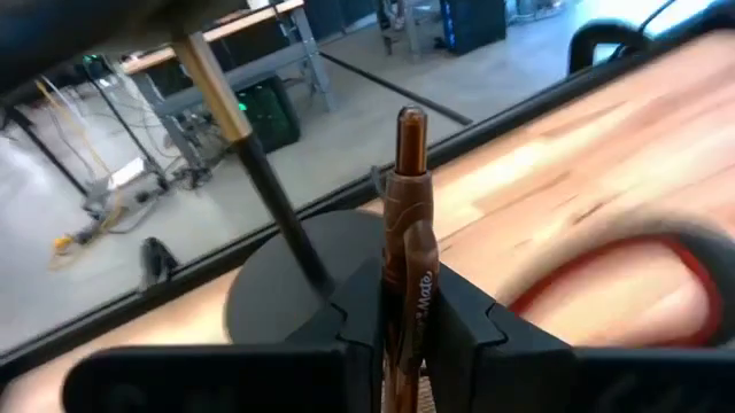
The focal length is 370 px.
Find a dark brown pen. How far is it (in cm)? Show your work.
Position in the image: (411, 251)
Edge pixels: (385, 259), (438, 259)
Span in pixels = 438 − 385 = 53 px
Actual span ≈ 1.2 cm
Depth = focal length × actual span / span in pixels = 370 × 1.2 / 53 = 8.4 cm
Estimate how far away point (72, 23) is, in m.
0.129
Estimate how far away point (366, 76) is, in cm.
343.9
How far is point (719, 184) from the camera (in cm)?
27.1
